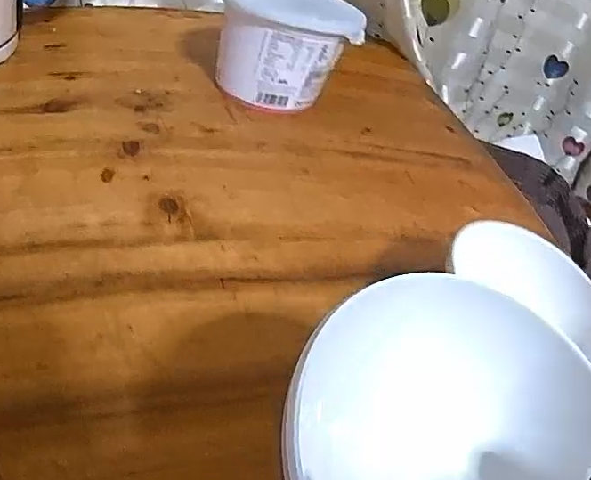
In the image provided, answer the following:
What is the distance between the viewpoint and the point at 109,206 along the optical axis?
31.2 cm

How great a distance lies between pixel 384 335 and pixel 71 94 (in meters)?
0.345

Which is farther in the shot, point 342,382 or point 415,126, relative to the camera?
point 415,126

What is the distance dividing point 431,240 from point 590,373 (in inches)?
8.97

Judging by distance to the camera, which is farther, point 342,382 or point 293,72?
point 293,72

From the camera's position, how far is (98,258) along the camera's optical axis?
280 mm

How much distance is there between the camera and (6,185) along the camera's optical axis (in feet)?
0.993

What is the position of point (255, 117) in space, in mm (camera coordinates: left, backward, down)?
(32, -430, -99)

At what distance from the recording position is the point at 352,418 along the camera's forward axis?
143 millimetres

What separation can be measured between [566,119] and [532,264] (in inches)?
29.19

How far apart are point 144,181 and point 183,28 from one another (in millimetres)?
276

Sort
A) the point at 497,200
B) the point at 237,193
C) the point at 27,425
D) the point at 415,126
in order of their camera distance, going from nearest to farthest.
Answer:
the point at 27,425 → the point at 237,193 → the point at 497,200 → the point at 415,126

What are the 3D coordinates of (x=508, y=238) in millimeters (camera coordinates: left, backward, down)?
(-122, -300, -5)

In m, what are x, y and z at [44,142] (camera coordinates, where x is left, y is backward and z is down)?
(0.168, -0.342, -0.074)

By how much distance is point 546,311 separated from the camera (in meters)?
0.303

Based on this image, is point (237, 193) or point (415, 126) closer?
point (237, 193)

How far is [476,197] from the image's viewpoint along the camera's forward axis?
1.465ft

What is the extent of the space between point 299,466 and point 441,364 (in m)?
0.068

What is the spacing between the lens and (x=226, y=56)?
0.428 meters

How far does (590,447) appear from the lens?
146 mm

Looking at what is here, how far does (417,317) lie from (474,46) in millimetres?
673

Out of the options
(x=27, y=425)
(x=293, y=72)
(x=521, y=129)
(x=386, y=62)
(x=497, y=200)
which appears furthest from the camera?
(x=521, y=129)

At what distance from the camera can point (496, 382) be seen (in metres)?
0.163
